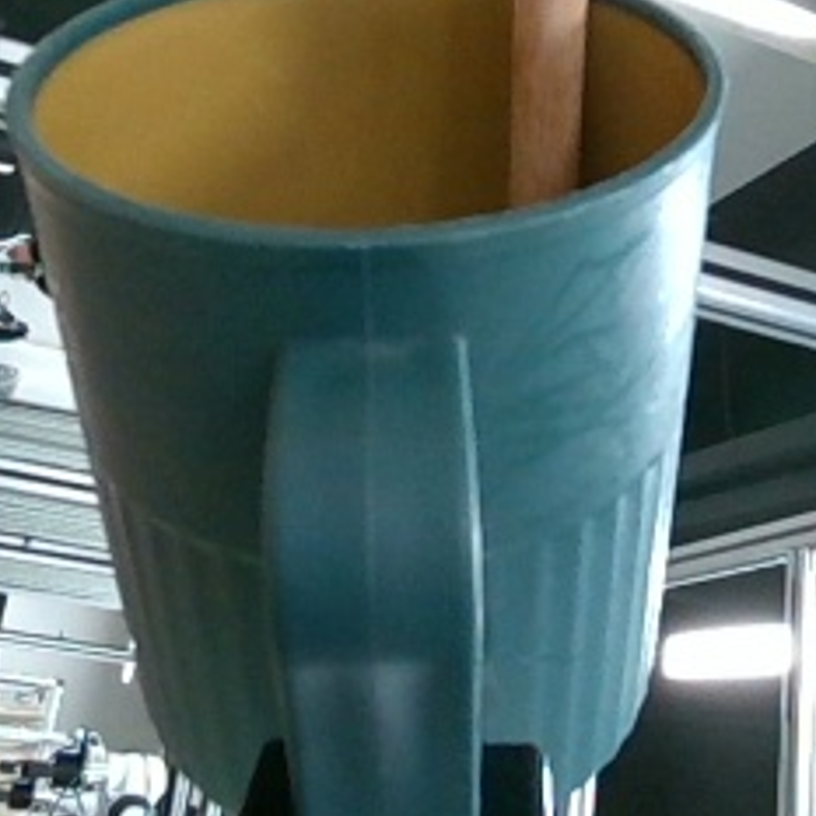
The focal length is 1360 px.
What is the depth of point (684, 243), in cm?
13.2
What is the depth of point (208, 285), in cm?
11.7
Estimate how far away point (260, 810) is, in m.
0.140
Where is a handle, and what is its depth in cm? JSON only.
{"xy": [372, 604], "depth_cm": 10.8}
